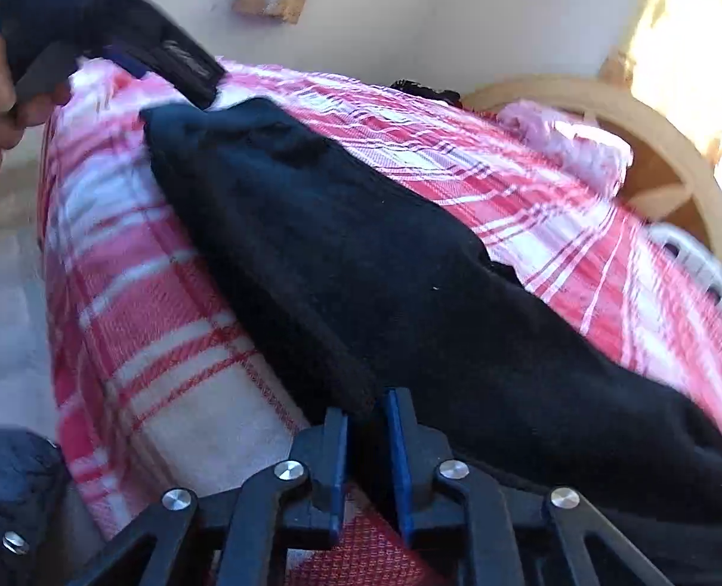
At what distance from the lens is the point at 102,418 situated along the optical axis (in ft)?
0.295

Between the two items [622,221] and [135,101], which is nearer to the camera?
[135,101]

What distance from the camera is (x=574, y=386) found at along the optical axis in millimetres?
131

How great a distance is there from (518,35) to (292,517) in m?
2.217

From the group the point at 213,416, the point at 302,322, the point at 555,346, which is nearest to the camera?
the point at 213,416

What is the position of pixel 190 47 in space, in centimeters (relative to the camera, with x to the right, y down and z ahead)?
(-8.1, -11.8, 13.3)

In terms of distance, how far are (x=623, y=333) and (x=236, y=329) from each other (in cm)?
29.4

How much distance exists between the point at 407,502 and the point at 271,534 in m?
0.028

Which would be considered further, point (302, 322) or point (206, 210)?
point (206, 210)

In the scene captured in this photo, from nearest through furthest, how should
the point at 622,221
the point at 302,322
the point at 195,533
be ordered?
the point at 195,533 < the point at 302,322 < the point at 622,221

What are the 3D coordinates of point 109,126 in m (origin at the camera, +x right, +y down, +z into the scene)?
(-0.189, -0.127, 0.207)

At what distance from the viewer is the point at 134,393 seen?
9.5 cm

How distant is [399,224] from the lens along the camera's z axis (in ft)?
0.621

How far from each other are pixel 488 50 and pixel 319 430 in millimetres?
2185

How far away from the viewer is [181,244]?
0.484 feet

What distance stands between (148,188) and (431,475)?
190 mm

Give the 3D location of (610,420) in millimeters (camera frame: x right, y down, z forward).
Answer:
(100, 51, 116)

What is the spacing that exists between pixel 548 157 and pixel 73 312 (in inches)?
55.40

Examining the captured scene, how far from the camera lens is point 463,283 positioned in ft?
0.537

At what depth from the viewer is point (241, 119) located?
0.234m

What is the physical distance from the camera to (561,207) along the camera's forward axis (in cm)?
51.9

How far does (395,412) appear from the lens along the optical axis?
9.8 cm
